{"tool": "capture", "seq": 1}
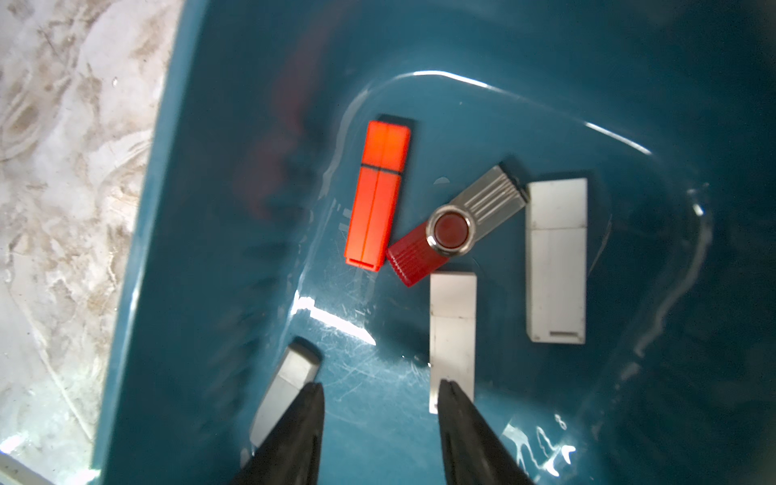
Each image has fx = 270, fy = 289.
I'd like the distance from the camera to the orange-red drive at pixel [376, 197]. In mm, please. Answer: About 108 millimeters
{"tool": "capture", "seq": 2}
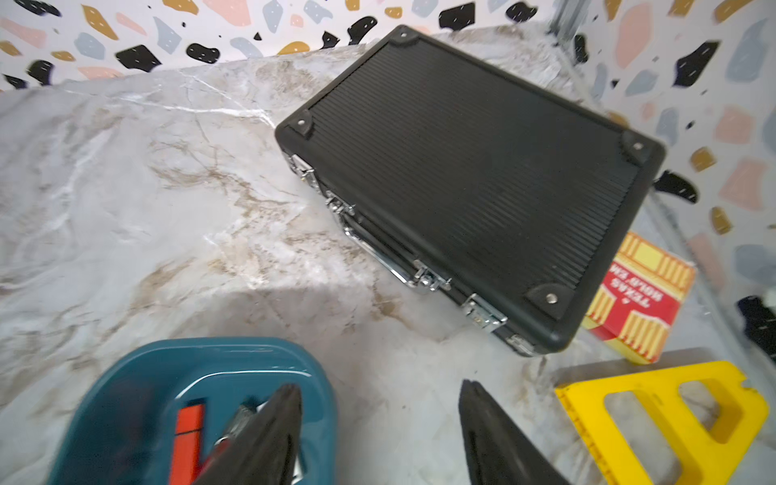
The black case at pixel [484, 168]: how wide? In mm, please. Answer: About 289 millimeters
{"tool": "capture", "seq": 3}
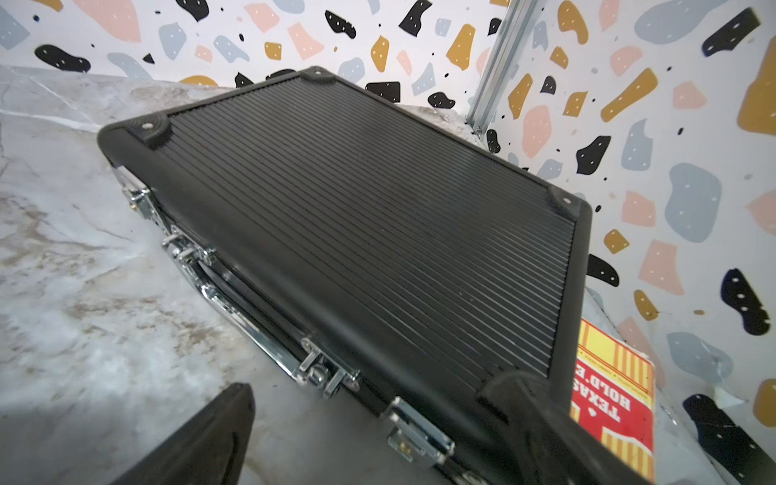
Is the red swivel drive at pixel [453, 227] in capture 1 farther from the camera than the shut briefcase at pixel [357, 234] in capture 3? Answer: No
